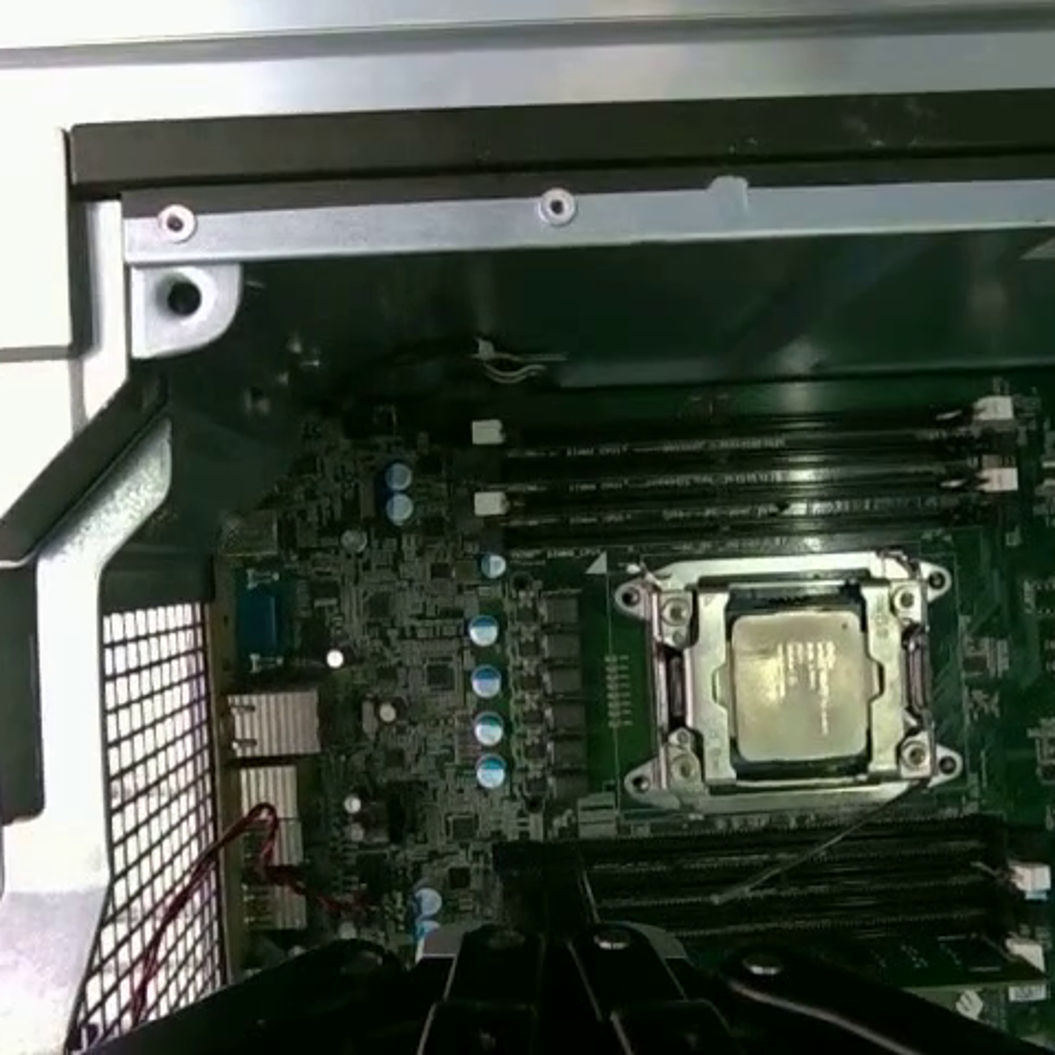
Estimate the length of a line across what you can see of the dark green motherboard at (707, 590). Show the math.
Physical size ≈ 16.9 cm
Opposite edges: (707, 392), (707, 957)
Size in pixels = 957 - 392 = 565 px
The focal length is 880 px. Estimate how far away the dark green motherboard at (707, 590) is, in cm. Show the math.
Distance from the camera = focal length * physical size / size in pixels = 880 * 16.9 / 565 = 26.3 cm
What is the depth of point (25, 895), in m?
0.12
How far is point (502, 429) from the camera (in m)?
0.25
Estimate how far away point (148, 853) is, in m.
0.18
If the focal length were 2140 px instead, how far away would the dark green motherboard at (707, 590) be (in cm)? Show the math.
Distance from the camera = focal length * physical size / size in pixels = 2140 * 16.9 / 565 = 64.0 cm
